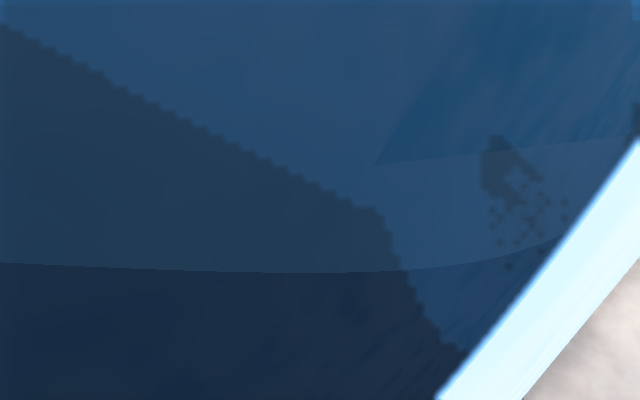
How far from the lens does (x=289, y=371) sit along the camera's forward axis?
19.4 cm

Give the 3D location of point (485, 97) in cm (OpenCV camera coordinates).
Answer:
(7.8, -4.8, 17.4)

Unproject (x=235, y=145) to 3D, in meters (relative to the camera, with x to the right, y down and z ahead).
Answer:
(-0.023, -0.015, 0.100)

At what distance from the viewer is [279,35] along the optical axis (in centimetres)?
9.2

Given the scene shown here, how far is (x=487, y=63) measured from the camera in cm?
16.0

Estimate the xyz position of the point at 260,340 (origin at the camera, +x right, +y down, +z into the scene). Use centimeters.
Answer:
(-2.6, 6.1, 16.0)

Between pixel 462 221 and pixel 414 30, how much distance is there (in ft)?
0.496

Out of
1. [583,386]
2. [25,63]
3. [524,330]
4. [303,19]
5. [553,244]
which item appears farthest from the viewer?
[583,386]

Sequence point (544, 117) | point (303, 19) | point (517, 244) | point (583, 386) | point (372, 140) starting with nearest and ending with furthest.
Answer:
point (303, 19) < point (372, 140) < point (544, 117) < point (517, 244) < point (583, 386)

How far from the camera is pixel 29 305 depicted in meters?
0.087

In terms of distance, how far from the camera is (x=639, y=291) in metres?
0.734

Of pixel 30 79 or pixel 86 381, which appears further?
pixel 86 381

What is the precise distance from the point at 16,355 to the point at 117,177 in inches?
2.08

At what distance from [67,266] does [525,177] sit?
0.286 m

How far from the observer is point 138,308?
0.109 metres

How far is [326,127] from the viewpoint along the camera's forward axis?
0.389 ft

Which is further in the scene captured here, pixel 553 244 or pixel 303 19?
pixel 553 244

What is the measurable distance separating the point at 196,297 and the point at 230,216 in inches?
1.23

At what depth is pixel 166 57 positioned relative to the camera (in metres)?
0.078

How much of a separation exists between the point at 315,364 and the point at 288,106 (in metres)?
0.160

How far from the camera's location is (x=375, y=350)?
0.265 m

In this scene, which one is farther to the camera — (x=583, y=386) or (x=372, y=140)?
(x=583, y=386)

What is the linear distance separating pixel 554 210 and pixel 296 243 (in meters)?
0.369
